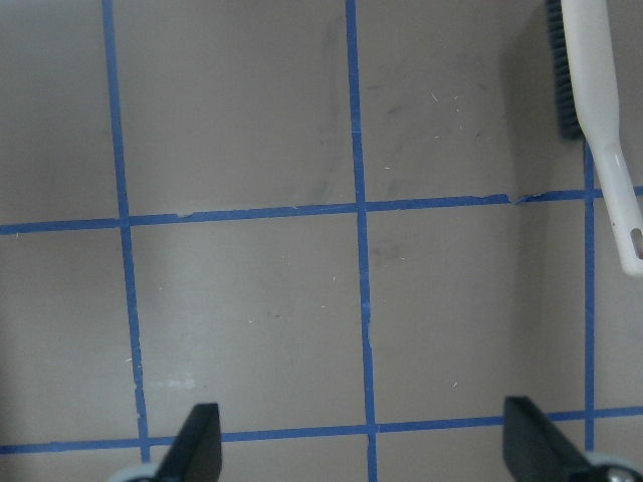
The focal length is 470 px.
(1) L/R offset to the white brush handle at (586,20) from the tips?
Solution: right by 22.0 centimeters
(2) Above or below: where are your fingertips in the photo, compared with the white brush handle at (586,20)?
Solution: below
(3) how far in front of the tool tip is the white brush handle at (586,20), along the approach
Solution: about 28.1 centimeters
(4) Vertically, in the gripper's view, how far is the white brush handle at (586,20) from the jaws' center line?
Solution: up by 22.9 centimeters
